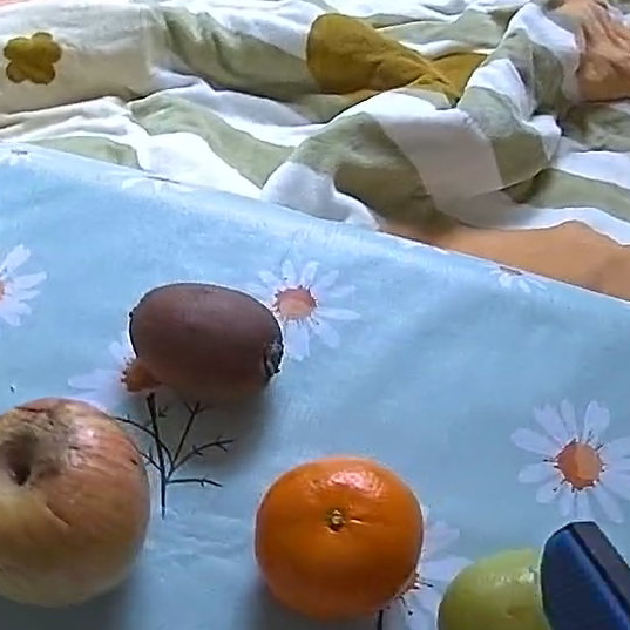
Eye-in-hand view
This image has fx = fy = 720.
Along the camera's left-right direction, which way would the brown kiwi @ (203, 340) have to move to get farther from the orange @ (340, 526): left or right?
left
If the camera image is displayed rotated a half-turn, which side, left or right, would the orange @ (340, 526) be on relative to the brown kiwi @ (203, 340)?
left
